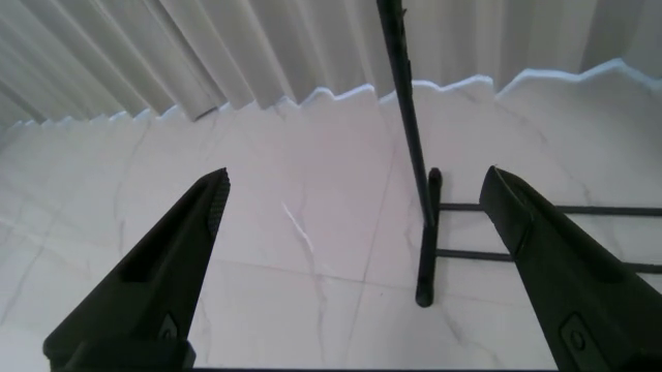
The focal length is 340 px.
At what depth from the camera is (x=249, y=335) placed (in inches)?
34.87

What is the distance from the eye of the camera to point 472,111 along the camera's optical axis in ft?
3.690

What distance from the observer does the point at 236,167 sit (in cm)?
132.5

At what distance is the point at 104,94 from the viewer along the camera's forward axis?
70.78 inches

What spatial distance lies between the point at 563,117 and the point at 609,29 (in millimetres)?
276

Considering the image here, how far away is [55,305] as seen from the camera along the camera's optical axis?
3.838 ft

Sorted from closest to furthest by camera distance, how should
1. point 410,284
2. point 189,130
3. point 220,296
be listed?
1. point 410,284
2. point 220,296
3. point 189,130

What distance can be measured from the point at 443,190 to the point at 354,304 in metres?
0.409

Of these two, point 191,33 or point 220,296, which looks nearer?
point 220,296

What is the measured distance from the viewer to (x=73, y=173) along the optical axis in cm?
169.6

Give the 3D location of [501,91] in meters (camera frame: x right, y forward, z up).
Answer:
(0.591, 1.139, 0.333)

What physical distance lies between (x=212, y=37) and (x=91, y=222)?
3.020ft

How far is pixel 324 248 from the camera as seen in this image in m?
0.975

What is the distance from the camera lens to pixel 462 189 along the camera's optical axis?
3.124 ft

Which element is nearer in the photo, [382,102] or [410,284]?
[410,284]

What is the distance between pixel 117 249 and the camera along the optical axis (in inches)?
49.03

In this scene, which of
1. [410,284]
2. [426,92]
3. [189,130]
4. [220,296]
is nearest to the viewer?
[410,284]

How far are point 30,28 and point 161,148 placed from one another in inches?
31.24

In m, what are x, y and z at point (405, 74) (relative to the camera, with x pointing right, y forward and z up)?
(0.126, 0.541, 0.184)

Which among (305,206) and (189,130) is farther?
(189,130)

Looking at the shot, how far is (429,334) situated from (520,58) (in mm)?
926

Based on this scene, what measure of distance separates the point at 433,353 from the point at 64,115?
2421mm

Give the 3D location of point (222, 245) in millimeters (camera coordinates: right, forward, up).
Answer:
(-345, 1105, -186)
